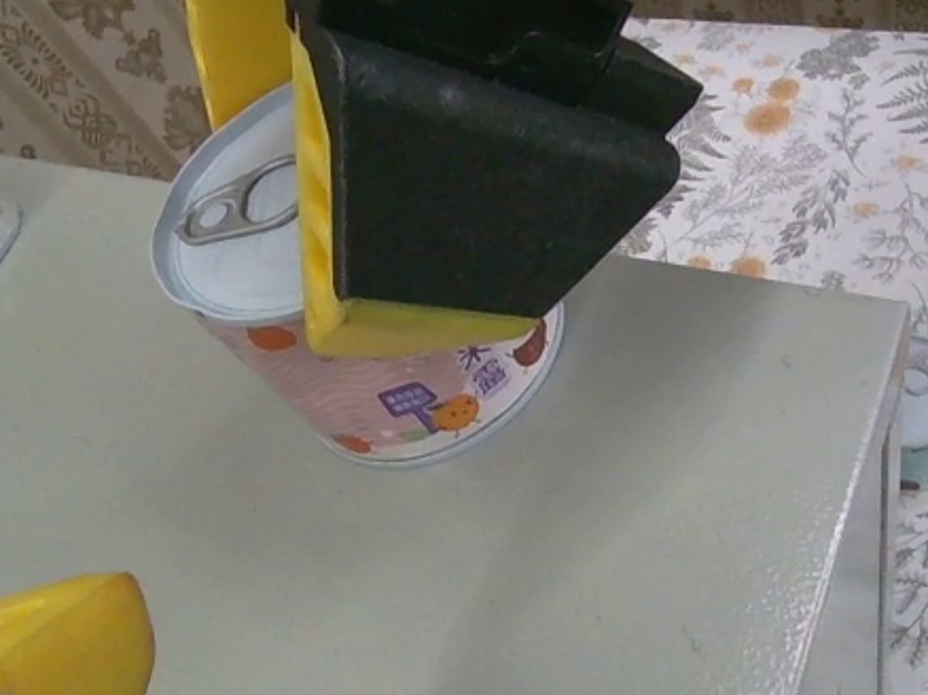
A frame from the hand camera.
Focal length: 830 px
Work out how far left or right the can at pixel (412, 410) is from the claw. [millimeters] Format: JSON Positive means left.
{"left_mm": 31}

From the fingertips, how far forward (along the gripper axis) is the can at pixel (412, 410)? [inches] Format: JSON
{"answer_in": 3.3}

